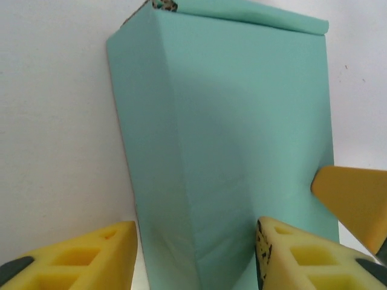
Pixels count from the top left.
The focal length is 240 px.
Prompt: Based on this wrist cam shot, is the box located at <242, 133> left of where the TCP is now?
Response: no

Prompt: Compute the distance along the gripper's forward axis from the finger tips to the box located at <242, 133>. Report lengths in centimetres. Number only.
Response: 1.5

